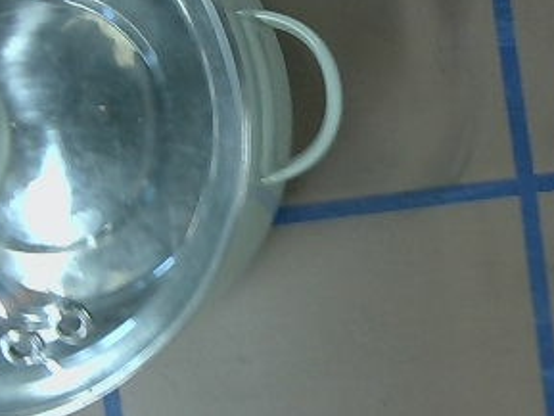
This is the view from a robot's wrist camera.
(1) Identify whichever of the spot at (179, 117) and the spot at (12, 160) lies farther from the camera.
A) the spot at (12, 160)
B) the spot at (179, 117)
Solution: B
(2) How far back from the lens is the spot at (418, 167)?
A) 11.0 centimetres
B) 48.0 centimetres
C) 22.9 centimetres
Solution: B
(3) Determine whether the spot at (140, 52) is positioned at a distance of less than 80 centimetres from the camera.
A) Yes
B) No
Solution: A
(4) Checking: how far is the spot at (140, 52) from the spot at (418, 167)?
A) 11.4 centimetres
B) 8.1 centimetres
C) 5.8 centimetres
D) 16.1 centimetres
Solution: D
(5) distance camera the spot at (361, 267)
A) 25.0 centimetres
B) 49.2 centimetres
Solution: B
(6) Estimate the camera's range to the spot at (125, 58).
A) 199.3 centimetres
B) 92.7 centimetres
C) 20.1 centimetres
D) 43.1 centimetres
Solution: D
